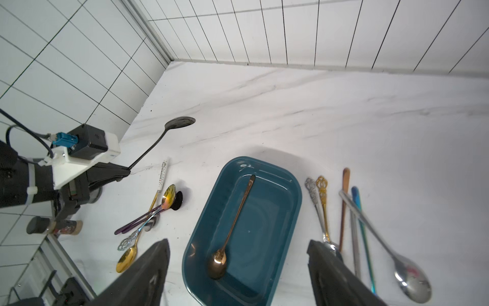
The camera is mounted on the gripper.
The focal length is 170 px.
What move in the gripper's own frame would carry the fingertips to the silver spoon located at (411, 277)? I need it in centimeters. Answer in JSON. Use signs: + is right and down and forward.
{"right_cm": 25.8, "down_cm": 18.1, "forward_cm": 9.0}
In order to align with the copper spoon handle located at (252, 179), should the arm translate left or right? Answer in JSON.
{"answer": "right"}
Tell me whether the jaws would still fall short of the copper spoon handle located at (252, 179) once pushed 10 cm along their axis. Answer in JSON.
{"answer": true}
